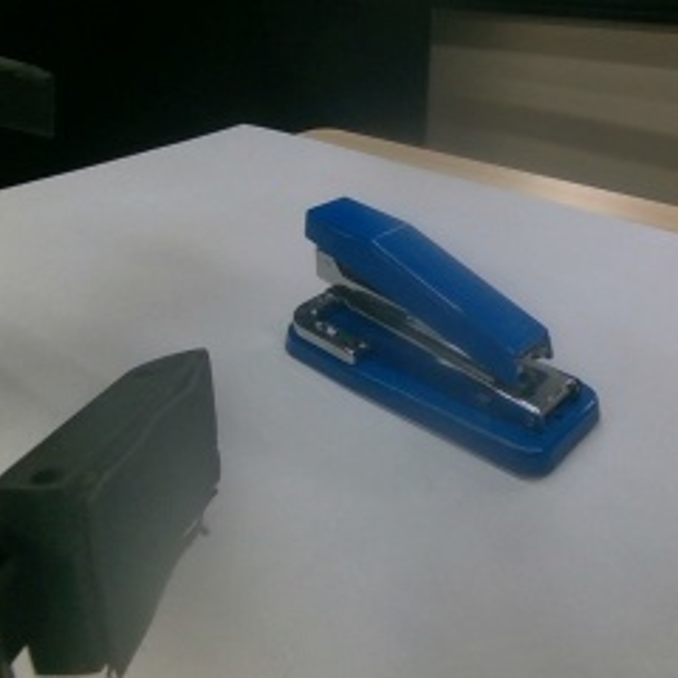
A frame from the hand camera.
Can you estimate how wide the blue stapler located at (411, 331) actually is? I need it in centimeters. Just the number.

5.9

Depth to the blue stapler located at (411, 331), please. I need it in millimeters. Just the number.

239

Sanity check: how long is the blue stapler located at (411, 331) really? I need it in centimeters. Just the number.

13.0

